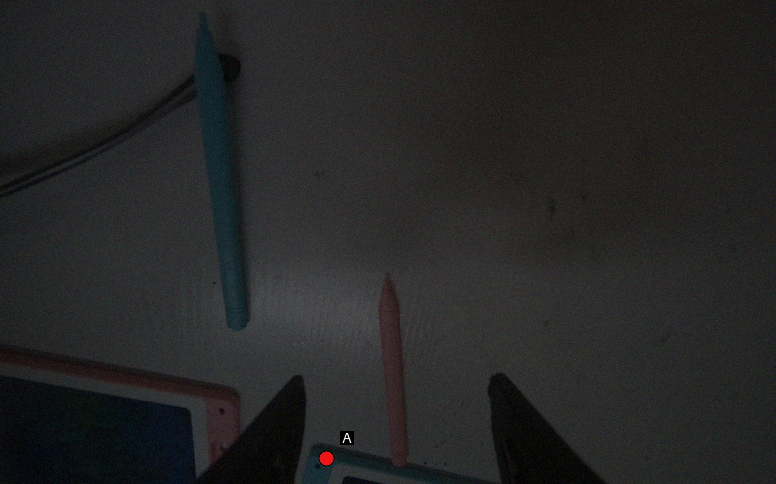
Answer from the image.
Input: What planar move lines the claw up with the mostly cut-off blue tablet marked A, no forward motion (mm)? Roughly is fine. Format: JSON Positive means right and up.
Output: {"right_mm": -40, "up_mm": -93}
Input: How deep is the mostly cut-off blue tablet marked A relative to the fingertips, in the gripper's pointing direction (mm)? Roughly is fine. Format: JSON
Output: {"estimate_mm": 26}
